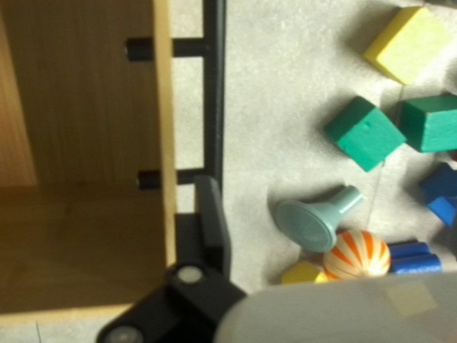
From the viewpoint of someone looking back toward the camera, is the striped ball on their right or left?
left

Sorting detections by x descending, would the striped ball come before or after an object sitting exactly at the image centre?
before

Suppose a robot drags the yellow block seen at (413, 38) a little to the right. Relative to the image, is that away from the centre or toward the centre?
away from the centre

